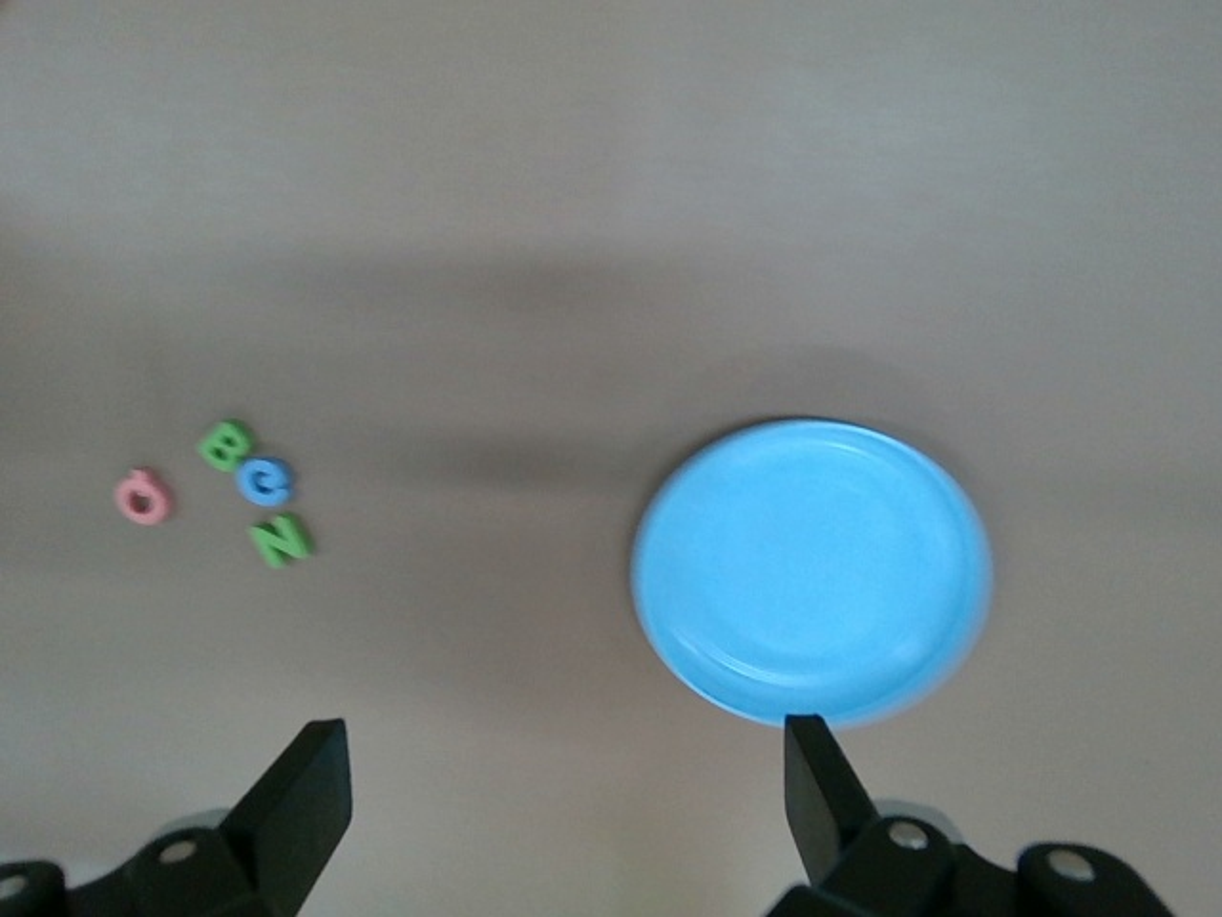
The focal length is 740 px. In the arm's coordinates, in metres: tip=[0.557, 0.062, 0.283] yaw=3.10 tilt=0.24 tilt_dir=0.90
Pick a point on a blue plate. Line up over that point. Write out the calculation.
Blue plate: at (812, 572)
Going straight down, the gripper lands at: (659, 416)
Gap right in the image ≈ 0.094 m
Gap up in the image ≈ -0.095 m
Image right, in the arm's axes = (cos(yaw), sin(yaw)) = (cos(3.10), sin(3.10)) = (-0.999, 0.042)
Image up, in the arm's axes = (-sin(yaw), cos(yaw)) = (-0.042, -0.999)
Move = gap right × image right + gap up × image up = 0.094 × (-0.999, 0.042) + (-0.095) × (-0.042, -0.999) = (-0.090, 0.099) m
Goal = tip + move = (0.557, 0.062) + (-0.090, 0.099) = (0.467, 0.161) m
Distance to move = √((-0.090)² + 0.099²) = 0.134 m
Lined up before moving (within 0.02 m)? 0.134 ≥ 0.02, so no
